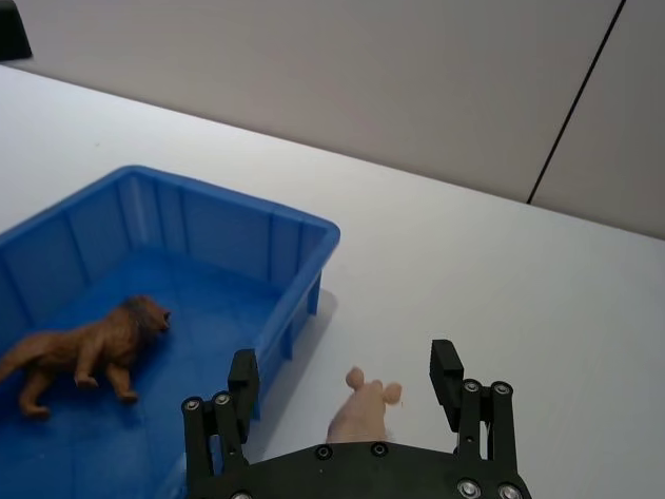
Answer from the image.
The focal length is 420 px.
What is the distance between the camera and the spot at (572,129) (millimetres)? 456 mm
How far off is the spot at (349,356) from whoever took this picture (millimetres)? 296 mm
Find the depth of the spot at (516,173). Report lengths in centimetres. 50.3 cm
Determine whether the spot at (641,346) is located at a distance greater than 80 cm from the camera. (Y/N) N
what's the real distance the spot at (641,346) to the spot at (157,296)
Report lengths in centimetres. 39.1 cm
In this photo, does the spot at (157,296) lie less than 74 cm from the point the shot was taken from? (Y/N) Y
